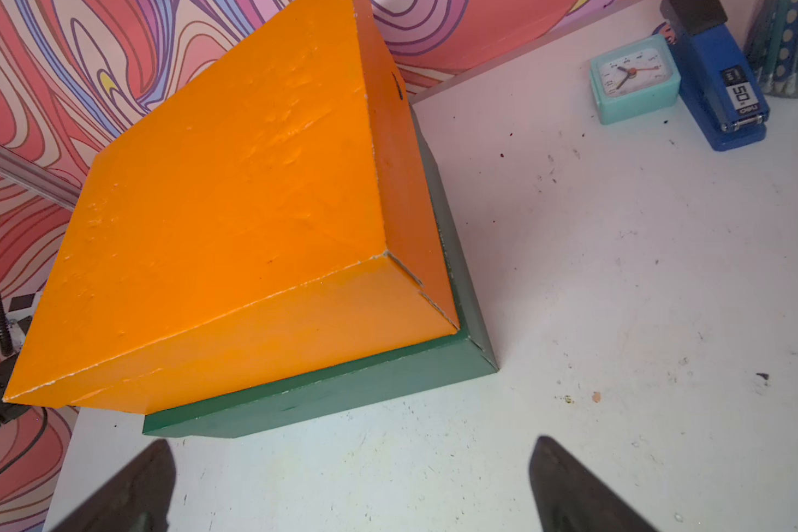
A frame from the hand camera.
Report fingertip-to-blue stapler at (x=723, y=96) range. [centimeters]
40.4 cm
is the dark green shoebox at (x=439, y=362) on the gripper's right side
yes
Is the teal clock at (x=636, y=78) on the left or right of the gripper as seen in the photo?
right
